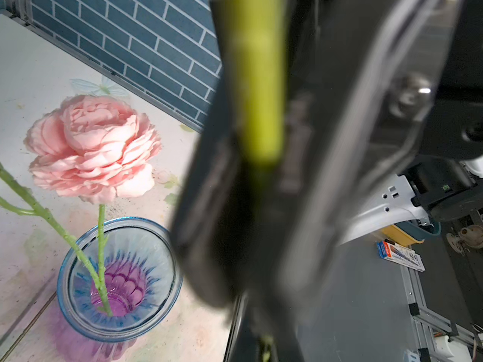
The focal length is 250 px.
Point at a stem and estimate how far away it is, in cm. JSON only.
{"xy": [102, 277], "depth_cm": 23.3}
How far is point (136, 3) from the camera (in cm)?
57.9
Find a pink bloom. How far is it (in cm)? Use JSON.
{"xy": [94, 142], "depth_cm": 15.4}
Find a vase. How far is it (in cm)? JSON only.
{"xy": [142, 266], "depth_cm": 26.4}
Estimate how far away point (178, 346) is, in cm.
40.5
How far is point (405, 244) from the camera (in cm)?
83.7
